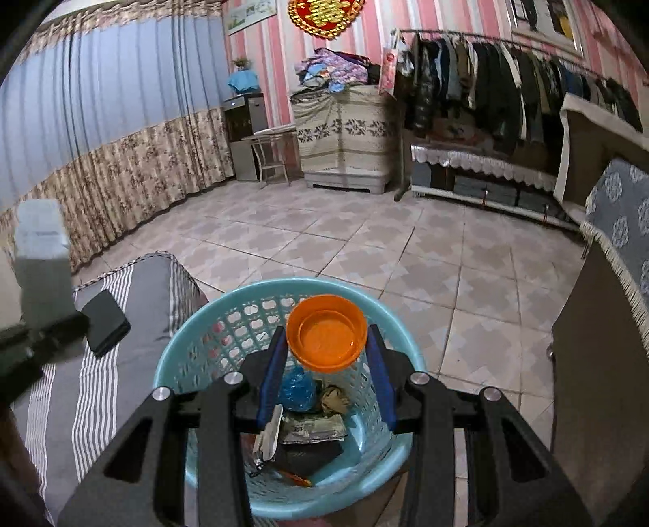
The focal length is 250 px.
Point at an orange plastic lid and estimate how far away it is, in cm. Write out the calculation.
Location: (327, 333)
Opposite edges: (286, 333), (367, 333)
Apparent size = 367 - 286 = 81 px
Physical size: about 3.7 cm
Depth = focal length * physical size / apparent size = 250 * 3.7 / 81 = 11.4 cm
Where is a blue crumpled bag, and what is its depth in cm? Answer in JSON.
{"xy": [298, 389], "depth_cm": 31.9}
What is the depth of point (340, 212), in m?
1.66
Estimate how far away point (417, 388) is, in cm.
6.9
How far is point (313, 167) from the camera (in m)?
2.01
